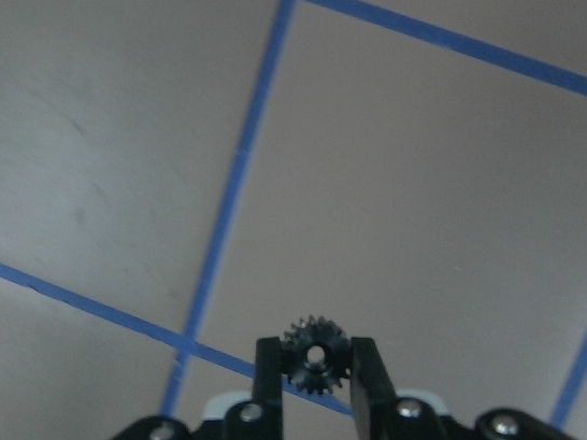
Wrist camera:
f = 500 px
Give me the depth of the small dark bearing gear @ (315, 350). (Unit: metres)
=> about 0.153 metres
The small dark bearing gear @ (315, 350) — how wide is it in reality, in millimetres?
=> about 20 millimetres
